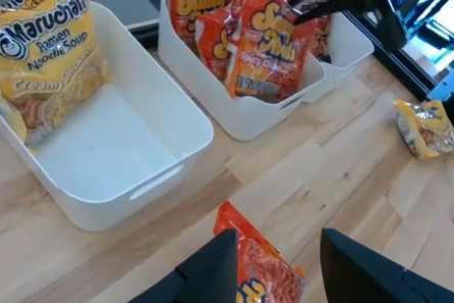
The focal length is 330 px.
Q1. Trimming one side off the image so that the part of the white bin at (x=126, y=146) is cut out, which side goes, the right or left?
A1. Left

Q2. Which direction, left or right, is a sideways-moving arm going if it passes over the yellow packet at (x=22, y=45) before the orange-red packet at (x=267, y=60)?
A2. Right

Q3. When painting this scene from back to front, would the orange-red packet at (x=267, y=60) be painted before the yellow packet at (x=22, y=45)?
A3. Yes

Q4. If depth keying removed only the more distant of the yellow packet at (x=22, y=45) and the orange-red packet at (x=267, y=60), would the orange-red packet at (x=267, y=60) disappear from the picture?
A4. Yes

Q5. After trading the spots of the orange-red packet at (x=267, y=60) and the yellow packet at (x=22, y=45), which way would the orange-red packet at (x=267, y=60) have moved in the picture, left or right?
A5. Left

